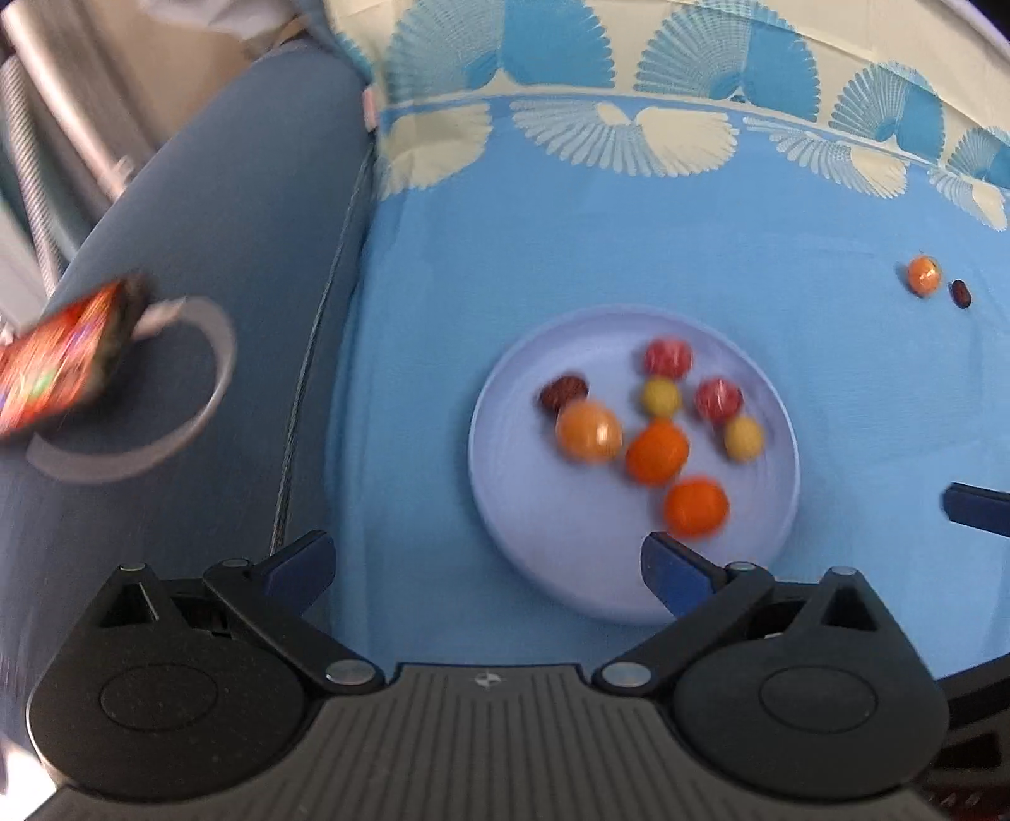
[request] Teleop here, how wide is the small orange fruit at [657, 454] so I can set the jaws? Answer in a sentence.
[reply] Measured across, the small orange fruit at [657, 454] comes to 1.5 in.
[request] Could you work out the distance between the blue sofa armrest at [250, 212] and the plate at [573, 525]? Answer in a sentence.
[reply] Measured in 3D, the distance from the blue sofa armrest at [250, 212] to the plate at [573, 525] is 11.0 in.
